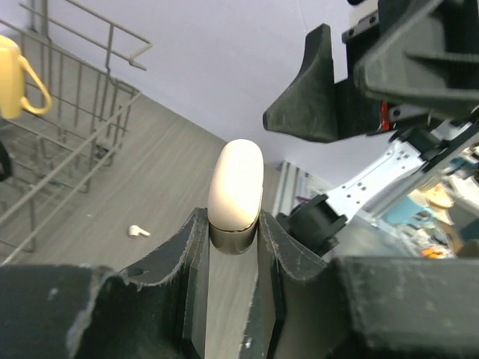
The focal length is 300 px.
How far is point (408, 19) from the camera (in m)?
0.153
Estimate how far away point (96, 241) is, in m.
0.427
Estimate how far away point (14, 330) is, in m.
0.030
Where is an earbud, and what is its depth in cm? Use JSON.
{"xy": [236, 182], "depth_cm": 12.3}
